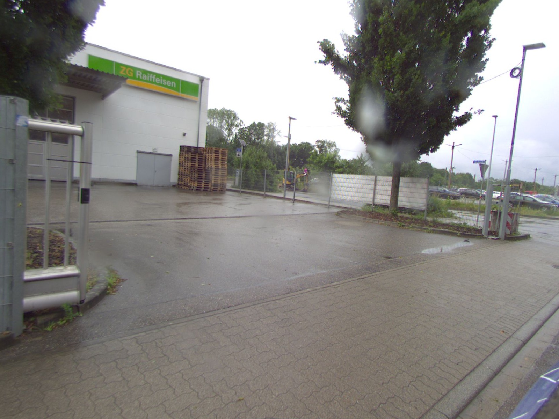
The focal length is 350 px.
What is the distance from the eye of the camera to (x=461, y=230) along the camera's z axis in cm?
1130

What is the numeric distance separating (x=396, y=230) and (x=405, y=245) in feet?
8.91

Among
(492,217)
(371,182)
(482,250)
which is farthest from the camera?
(371,182)

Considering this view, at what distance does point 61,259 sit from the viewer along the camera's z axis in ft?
14.7

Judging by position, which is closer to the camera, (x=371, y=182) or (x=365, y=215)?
(x=365, y=215)

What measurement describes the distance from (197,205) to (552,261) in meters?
11.3

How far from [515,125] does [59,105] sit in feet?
45.1

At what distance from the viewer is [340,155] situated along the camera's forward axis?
44.0 meters

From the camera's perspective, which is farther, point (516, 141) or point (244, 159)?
point (244, 159)

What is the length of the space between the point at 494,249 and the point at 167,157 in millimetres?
21172

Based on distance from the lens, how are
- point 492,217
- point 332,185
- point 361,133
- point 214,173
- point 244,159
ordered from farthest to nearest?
point 244,159, point 214,173, point 332,185, point 361,133, point 492,217

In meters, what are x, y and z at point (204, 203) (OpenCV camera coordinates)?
(-3.30, -0.27, 15.25)

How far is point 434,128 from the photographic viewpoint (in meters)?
14.4

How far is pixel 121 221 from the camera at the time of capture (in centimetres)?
905

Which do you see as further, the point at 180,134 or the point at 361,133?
the point at 180,134

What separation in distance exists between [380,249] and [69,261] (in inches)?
227

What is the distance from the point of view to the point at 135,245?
247 inches

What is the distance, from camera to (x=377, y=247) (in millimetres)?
7677

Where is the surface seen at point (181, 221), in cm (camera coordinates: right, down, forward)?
(-278, 33, 980)

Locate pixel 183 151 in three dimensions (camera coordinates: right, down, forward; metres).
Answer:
(-6.55, -3.83, 23.62)

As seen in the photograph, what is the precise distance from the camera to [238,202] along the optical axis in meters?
17.4

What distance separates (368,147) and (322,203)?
5466 mm

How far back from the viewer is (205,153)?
2397 centimetres
